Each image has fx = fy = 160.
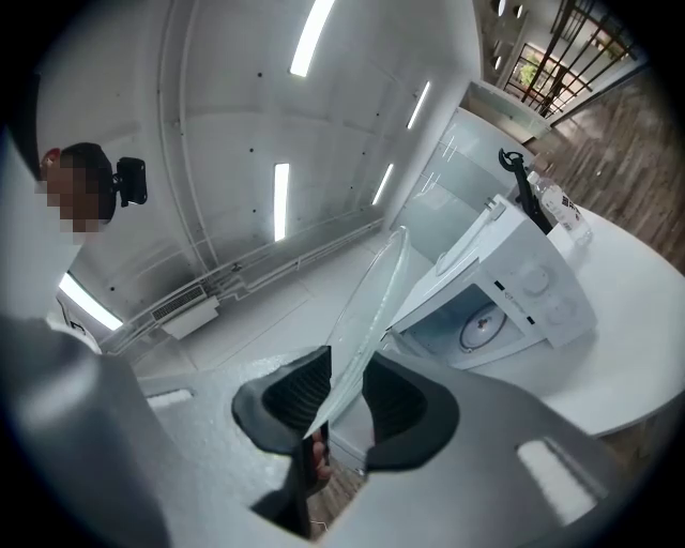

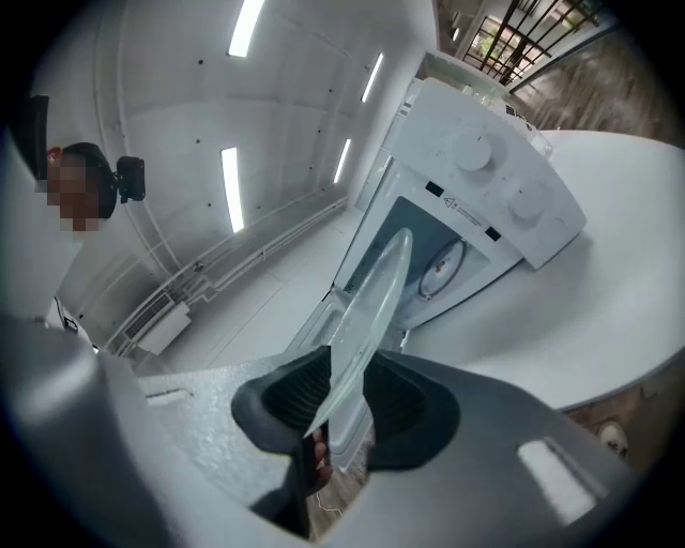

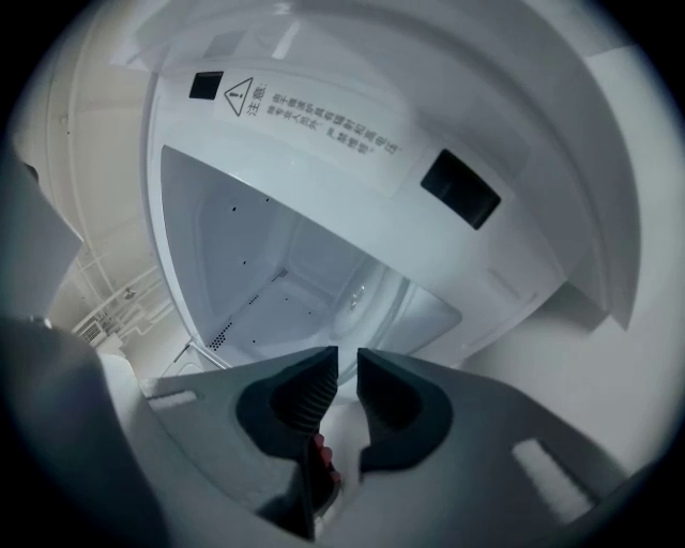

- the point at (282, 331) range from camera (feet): 1.0
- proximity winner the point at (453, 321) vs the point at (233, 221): point at (453, 321)
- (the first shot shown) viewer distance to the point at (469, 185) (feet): 9.3
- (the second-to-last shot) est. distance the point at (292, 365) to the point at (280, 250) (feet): 10.9
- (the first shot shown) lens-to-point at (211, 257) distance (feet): 6.5
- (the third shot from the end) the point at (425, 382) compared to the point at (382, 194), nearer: point at (425, 382)
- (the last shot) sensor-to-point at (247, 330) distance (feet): 0.8
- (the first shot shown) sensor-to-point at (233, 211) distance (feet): 6.5
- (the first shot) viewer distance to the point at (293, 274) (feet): 10.0
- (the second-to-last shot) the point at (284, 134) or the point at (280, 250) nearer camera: point at (284, 134)
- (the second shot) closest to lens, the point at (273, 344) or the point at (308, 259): point at (273, 344)
